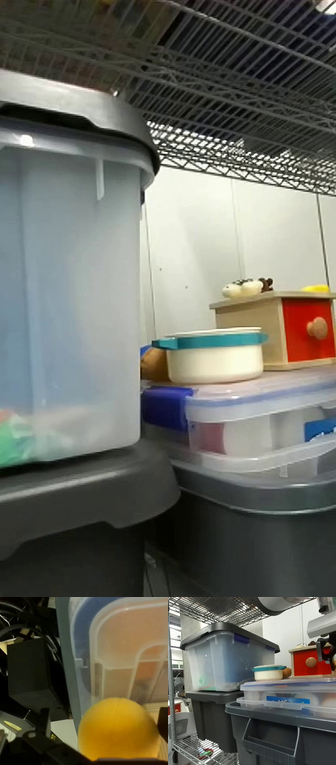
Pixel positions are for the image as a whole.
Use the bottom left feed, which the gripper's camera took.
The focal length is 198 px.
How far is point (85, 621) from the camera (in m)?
0.127
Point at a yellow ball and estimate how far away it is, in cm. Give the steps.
Position in the image: (118, 729)
Endpoints: (78, 730), (157, 727)
Size in the image = sqrt((157 - 78)^2 + (730 - 727)^2) = 79 px
Physical size ≈ 6.2 cm
Depth = focal length * physical size / size in the image = 198 * 6.2 / 79 = 15.5 cm
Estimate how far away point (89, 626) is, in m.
0.129
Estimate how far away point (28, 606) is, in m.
0.249
